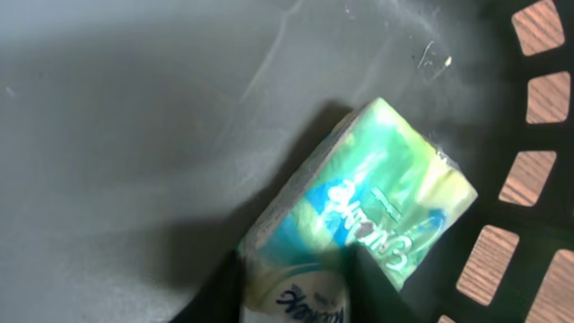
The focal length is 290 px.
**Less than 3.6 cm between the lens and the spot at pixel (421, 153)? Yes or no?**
no

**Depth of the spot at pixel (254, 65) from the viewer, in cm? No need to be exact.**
That's 11 cm.

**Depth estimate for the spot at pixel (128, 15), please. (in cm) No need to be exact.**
It's about 10 cm away.

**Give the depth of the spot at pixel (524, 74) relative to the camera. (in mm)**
107 mm or so.

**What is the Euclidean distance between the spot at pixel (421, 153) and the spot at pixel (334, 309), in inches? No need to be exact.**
It comes to 2 in.

